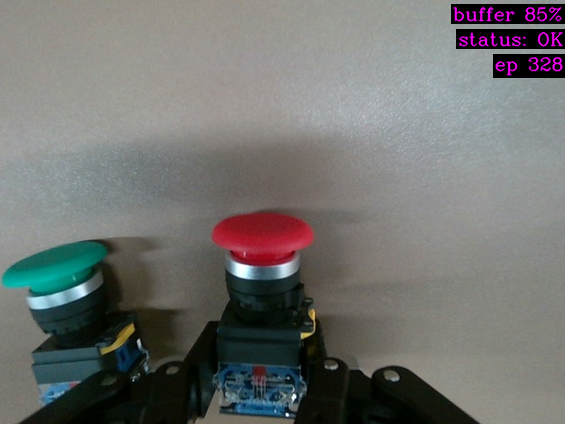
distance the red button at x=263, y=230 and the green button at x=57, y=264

8.7 centimetres

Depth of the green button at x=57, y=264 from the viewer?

13.9 centimetres

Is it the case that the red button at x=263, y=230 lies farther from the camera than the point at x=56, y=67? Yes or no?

no

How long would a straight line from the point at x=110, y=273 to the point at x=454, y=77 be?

17.7 centimetres

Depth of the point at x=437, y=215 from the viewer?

14.5 centimetres

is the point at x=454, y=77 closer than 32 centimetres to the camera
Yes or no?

yes

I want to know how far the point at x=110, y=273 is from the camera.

16.7 centimetres

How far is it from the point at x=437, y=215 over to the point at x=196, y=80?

11.8 centimetres

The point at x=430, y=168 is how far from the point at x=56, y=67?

16.8 centimetres

